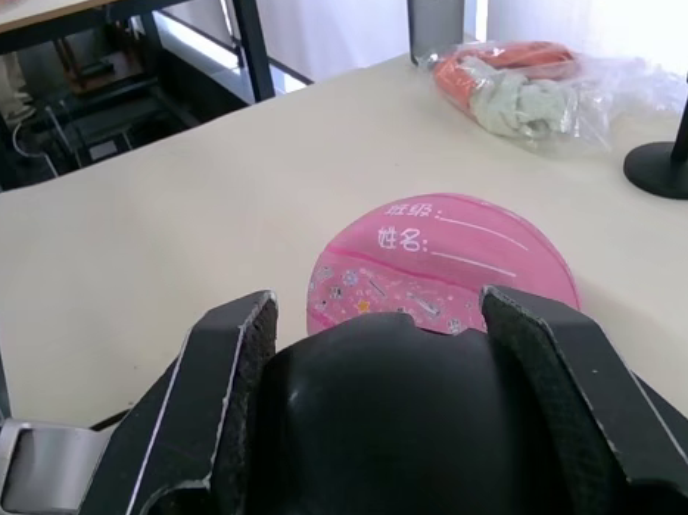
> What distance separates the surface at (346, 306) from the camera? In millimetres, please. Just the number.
344
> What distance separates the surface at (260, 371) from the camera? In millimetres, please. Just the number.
83
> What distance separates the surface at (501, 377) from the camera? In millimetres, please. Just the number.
76
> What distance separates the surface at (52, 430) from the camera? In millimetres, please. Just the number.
319
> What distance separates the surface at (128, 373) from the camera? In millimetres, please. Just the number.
485
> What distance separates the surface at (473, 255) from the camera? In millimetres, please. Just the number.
324
